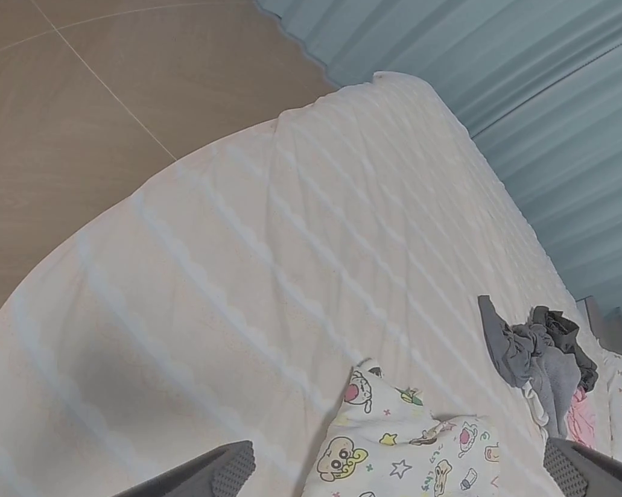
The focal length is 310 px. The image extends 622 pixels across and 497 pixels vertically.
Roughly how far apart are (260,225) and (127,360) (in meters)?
0.21

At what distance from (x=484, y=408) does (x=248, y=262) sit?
0.46m

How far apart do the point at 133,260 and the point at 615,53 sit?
5.509 feet

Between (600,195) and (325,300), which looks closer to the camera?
(325,300)

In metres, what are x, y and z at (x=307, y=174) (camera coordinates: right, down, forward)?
(-0.007, -0.111, 0.477)

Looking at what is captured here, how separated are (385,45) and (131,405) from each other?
1.62 m

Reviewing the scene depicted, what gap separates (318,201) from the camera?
0.46 m

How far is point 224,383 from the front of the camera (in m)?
0.28

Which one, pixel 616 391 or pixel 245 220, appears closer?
pixel 245 220

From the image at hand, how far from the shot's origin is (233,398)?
27.3cm

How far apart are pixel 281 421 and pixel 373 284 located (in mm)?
233

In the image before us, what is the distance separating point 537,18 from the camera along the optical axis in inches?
36.46

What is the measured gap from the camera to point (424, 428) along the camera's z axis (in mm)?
313

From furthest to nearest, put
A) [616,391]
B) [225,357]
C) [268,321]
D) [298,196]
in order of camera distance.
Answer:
[616,391] → [298,196] → [268,321] → [225,357]

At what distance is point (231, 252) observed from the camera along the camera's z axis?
1.142ft

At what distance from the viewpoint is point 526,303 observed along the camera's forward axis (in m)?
0.75

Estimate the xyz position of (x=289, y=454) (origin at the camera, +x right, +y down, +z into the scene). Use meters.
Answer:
(-0.030, 0.194, 0.267)

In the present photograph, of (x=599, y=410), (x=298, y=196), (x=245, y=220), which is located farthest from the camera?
(x=599, y=410)

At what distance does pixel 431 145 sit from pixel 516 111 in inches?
29.92

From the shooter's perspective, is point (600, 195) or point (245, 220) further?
point (600, 195)

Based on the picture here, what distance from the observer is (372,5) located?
4.142 feet

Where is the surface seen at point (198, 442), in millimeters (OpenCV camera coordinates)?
(-104, 158, 237)

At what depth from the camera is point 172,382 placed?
0.25 m
